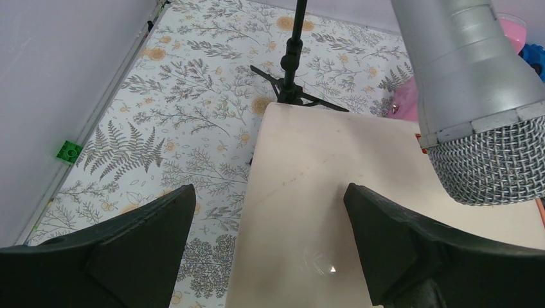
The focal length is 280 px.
Input: Say whether the arm needs to shift left or right to align with the silver microphone.
Output: Right
Input: After going 10 cm forward, am I still short of the black tripod? Answer yes or no.
Output: Yes
Input: Which direction, left or right, aligns the end effector with the black tripod?
Output: Right
